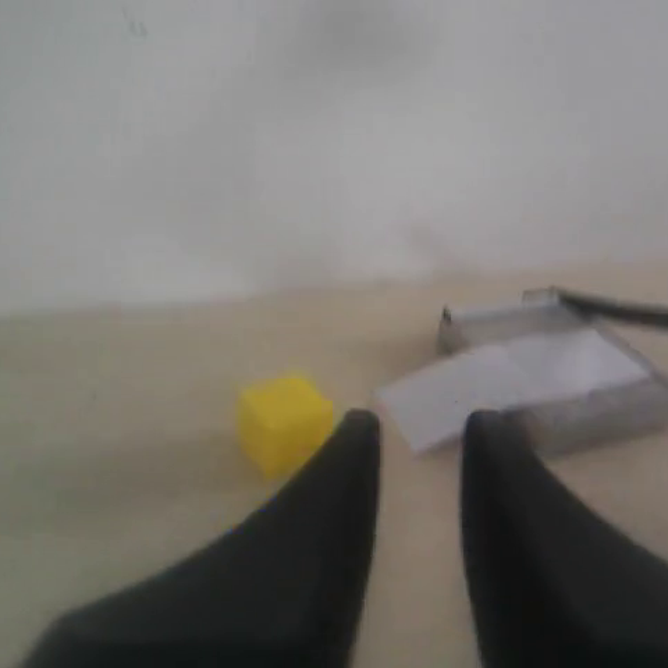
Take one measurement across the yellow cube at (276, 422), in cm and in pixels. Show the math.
True size ≈ 8.3 cm
Endpoints: (246, 453), (313, 386)
Apparent size = sqrt((313 - 246)^2 + (453 - 386)^2) = 95 px
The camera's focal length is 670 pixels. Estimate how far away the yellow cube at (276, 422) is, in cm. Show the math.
Distance = focal length * true size / apparent size = 670 * 8.3 / 95 = 58.5 cm
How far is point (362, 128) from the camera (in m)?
0.78
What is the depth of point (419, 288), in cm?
91.7
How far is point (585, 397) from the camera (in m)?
0.68
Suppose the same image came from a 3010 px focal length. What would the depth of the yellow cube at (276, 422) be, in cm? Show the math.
Distance = focal length * true size / apparent size = 3010 * 8.3 / 95 = 263.0 cm
